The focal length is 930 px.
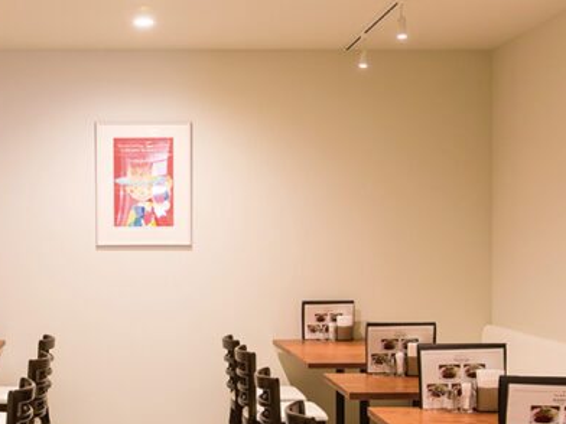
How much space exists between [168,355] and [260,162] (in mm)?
1630

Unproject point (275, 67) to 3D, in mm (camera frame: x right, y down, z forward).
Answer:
(-79, -1095, 7261)

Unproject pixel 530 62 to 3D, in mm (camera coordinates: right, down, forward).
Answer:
(1673, -1016, 6874)

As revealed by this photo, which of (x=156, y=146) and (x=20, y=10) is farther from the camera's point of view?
(x=156, y=146)

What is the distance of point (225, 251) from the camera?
7107 millimetres

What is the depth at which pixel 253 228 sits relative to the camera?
7.15 m

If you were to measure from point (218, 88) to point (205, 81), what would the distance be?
0.37 feet

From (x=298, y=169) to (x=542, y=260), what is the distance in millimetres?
1852

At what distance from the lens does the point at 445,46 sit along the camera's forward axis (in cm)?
742

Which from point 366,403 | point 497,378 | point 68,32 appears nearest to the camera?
point 497,378

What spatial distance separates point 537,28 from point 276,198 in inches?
83.6

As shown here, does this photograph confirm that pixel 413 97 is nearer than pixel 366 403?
No

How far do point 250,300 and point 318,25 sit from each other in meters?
2.09

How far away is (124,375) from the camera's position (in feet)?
22.8

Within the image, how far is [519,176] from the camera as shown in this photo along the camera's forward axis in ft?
23.1

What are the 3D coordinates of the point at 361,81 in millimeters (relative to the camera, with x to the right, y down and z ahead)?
(576, -988, 7401)

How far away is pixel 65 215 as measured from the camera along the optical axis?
22.7 feet

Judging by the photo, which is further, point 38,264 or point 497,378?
point 38,264

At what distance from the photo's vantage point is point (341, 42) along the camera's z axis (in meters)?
7.06

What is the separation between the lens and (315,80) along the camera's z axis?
731 centimetres

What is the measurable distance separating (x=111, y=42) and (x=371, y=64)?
2.00 meters

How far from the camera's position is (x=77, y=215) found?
22.8 ft

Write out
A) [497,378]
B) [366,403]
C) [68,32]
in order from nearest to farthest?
[497,378]
[366,403]
[68,32]
